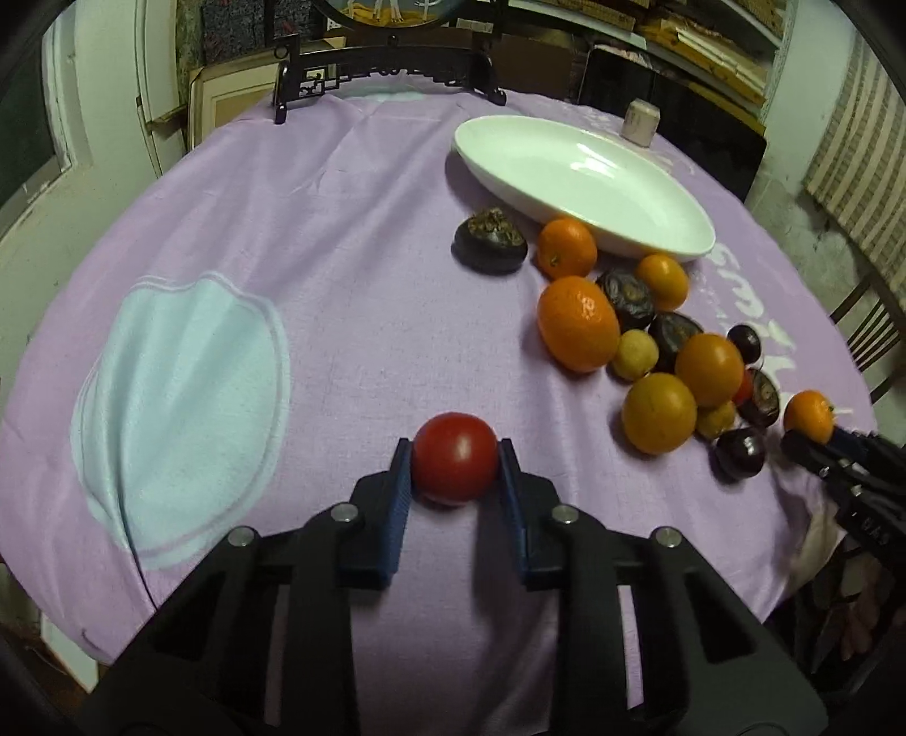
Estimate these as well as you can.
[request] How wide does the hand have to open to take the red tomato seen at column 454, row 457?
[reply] I'd put it at 2.8 centimetres.
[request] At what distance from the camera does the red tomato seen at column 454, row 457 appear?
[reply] Depth: 10.6 centimetres.
